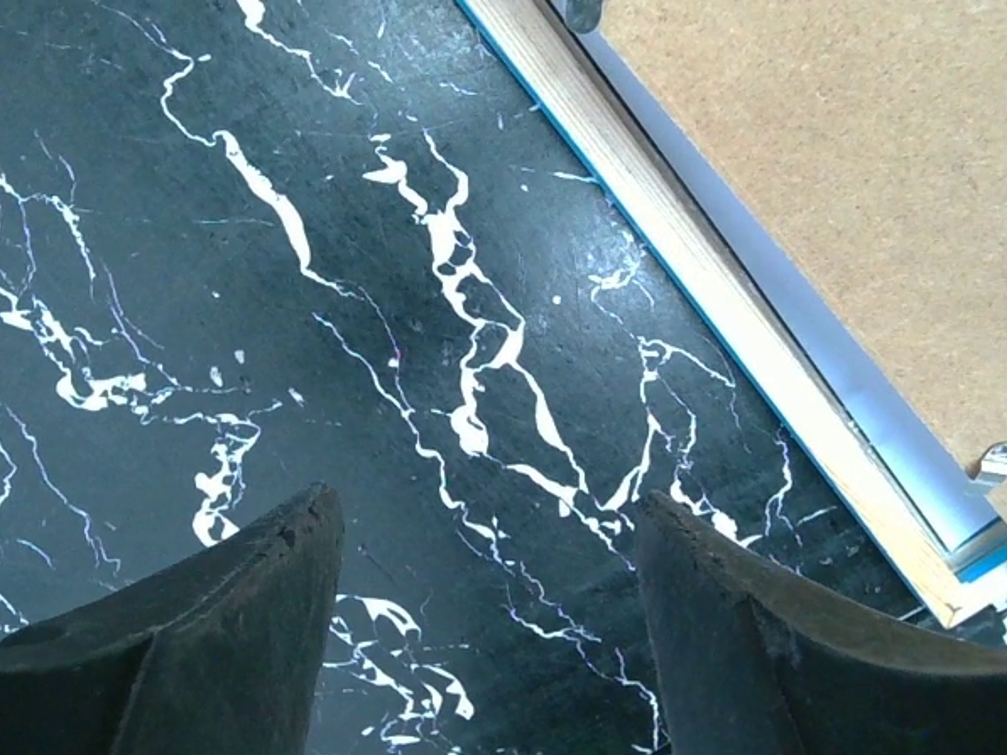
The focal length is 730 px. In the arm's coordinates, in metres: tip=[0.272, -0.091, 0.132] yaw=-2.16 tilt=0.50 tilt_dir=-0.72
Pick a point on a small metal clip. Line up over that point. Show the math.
Small metal clip: pixel (996, 465)
Spot straight below the gripper: (466, 340)
Offset right in the image ~ 0.152 m
Offset up in the image ~ -0.021 m
Image right, in the arm's axes = (cos(yaw), sin(yaw)) = (cos(-2.16), sin(-2.16)) = (-0.556, -0.831)
Image up, in the arm's axes = (-sin(yaw), cos(yaw)) = (0.831, -0.556)
Move = offset right * image right + offset up * image up = 0.152 * (-0.556, -0.831) + (-0.021) * (0.831, -0.556) = (-0.102, -0.115) m
New position = tip + move = (0.272, -0.091) + (-0.102, -0.115) = (0.170, -0.206) m
Length of the move = sqrt((-0.102)**2 + (-0.115)**2) = 0.154 m
Lined up already (within 0.02 m)? 0.154 >= 0.02, so no
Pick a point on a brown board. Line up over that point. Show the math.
Brown board: pixel (965, 147)
Spot straight below the gripper: (466, 340)
Offset right in the image ~ 0.101 m
Offset up in the image ~ 0.068 m
Image right, in the arm's axes = (cos(yaw), sin(yaw)) = (cos(-2.16), sin(-2.16)) = (-0.556, -0.831)
Image up, in the arm's axes = (-sin(yaw), cos(yaw)) = (0.831, -0.556)
Move = offset right * image right + offset up * image up = 0.101 * (-0.556, -0.831) + 0.068 * (0.831, -0.556) = (0.000, -0.122) m
New position = tip + move = (0.272, -0.091) + (0.000, -0.122) = (0.272, -0.213) m
Length of the move = sqrt(0.000**2 + (-0.122)**2) = 0.122 m
Lined up already (within 0.02 m)? 0.122 >= 0.02, so no
